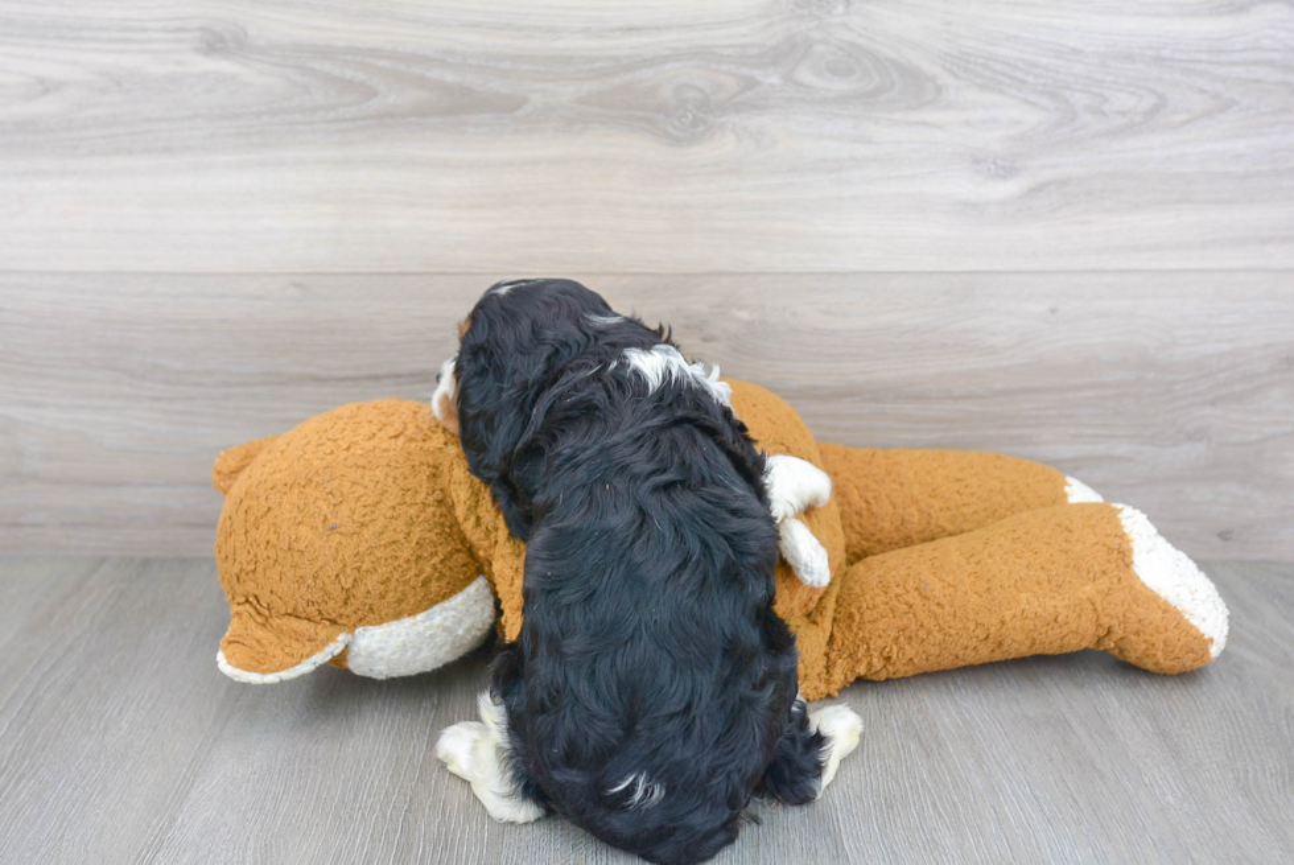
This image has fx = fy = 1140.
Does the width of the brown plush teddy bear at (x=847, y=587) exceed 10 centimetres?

yes

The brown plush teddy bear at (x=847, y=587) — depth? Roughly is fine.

~69 centimetres

